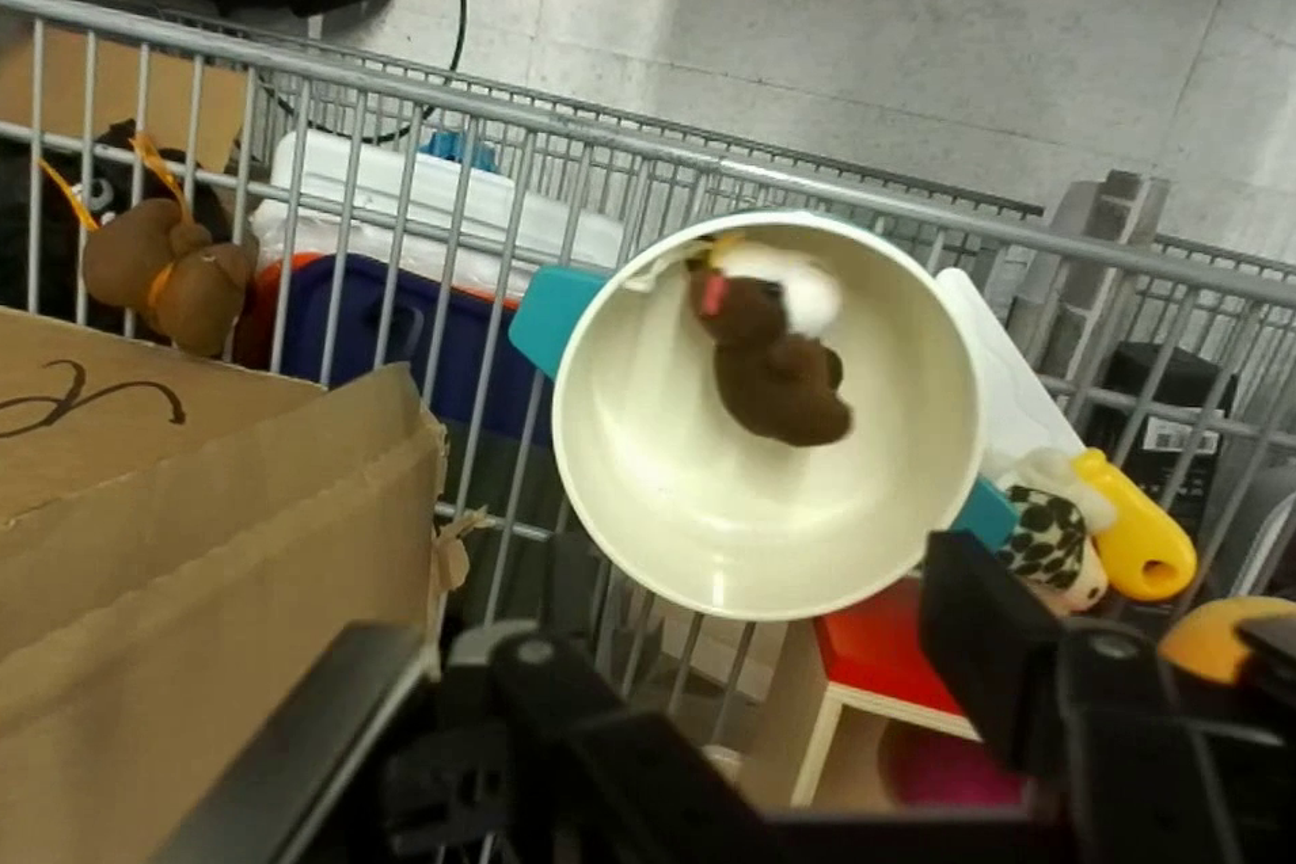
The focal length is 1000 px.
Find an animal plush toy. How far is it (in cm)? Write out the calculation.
Pixel: (155, 266)
Endpoints: (89, 294), (184, 209)
Size in pixels = √((184 − 89)² + (294 − 209)²) = 127 px
Physical size ≈ 4.6 cm
Depth = focal length × physical size ÷ size in pixels = 1000 × 4.6 ÷ 127 = 36.2 cm
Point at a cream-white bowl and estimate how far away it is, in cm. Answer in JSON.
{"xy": [764, 531], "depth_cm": 34.1}
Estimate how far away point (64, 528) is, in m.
0.215
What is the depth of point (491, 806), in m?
0.119
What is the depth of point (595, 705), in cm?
10.7
